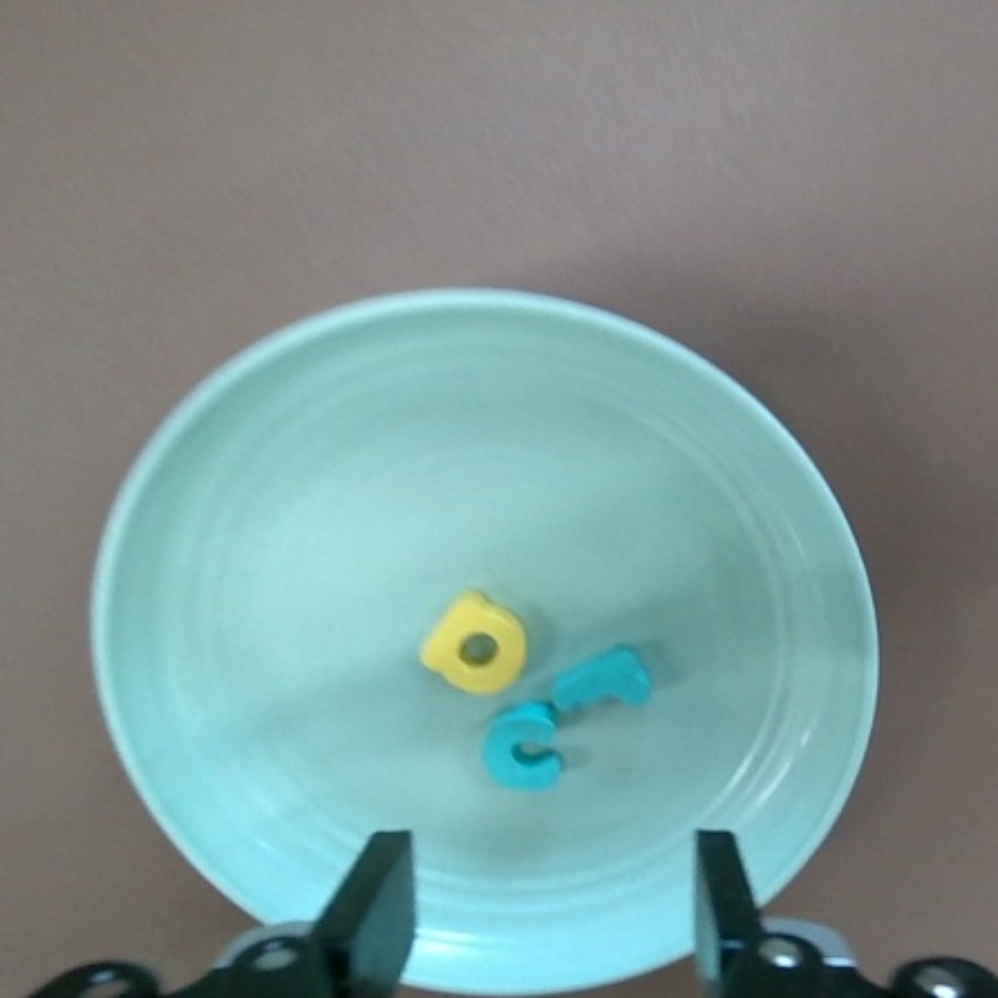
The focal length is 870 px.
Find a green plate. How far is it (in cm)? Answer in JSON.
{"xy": [332, 471], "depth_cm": 22.0}
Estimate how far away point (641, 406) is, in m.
0.207
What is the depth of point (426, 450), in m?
0.218
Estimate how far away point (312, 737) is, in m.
0.246
